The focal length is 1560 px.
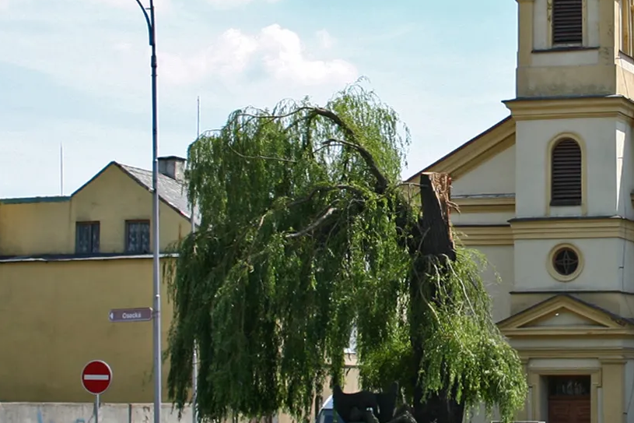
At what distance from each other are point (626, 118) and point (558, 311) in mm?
5440

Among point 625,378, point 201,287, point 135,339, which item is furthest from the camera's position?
point 135,339

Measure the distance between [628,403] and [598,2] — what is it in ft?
33.9

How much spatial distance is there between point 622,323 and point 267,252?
12371mm

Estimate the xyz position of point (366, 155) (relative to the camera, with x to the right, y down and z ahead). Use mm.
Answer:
(1003, -1147, 32053)

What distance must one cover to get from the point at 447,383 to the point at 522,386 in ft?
6.12

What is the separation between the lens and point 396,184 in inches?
1273

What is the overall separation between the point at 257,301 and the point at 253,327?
0.50m

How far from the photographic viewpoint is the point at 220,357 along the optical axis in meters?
30.2

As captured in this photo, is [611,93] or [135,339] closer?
[611,93]

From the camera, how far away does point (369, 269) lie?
31145 millimetres

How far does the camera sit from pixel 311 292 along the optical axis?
3045 centimetres

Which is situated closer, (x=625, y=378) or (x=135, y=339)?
(x=625, y=378)

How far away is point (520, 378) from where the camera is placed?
31.2 m

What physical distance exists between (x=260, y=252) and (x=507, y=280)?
12.7 metres

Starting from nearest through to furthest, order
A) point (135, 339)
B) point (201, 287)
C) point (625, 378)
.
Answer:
point (201, 287), point (625, 378), point (135, 339)

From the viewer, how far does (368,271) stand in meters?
31.1

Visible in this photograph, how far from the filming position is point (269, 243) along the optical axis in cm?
3060

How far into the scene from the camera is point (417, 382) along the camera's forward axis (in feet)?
104

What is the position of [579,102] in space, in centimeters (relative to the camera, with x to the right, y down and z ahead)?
(673, -279, 3975)

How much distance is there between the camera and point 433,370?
30064mm

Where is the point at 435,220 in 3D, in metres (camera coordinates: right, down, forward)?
(2.40, 0.19, 31.73)

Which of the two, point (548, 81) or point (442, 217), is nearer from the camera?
point (442, 217)
